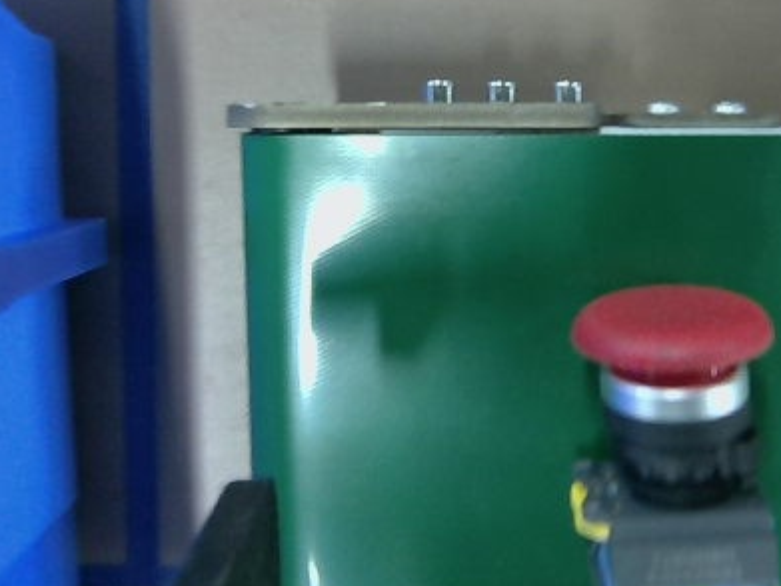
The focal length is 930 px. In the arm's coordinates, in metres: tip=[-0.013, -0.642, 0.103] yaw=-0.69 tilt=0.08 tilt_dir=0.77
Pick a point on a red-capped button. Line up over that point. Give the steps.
Red-capped button: at (654, 333)
Going straight down, the gripper lands at: (552, 413)
Error right in the picture ≈ 0.021 m
Error up in the picture ≈ 0.020 m
Picture right, in the arm's axes = (cos(yaw), sin(yaw)) = (cos(-0.69), sin(-0.69)) = (0.771, -0.637)
Picture up, in the arm's axes = (-sin(yaw), cos(yaw)) = (0.637, 0.771)
Move = error right × picture right + error up × picture up = 0.021 × (0.771, -0.637) + 0.020 × (0.637, 0.771) = (0.029, 0.002) m
Goal = tip + move = (-0.013, -0.642) + (0.029, 0.002) = (0.016, -0.640) m
Length of the move = √(0.029² + 0.002²) = 0.029 m
Already lined up (within 0.02 m)? 0.029 ≥ 0.02, so no
